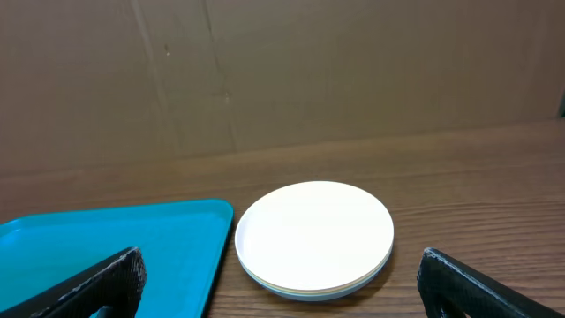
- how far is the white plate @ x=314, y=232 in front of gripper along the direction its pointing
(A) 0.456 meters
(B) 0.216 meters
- B
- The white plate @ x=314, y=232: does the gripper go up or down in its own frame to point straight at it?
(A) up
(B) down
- B
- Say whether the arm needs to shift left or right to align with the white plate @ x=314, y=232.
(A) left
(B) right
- B
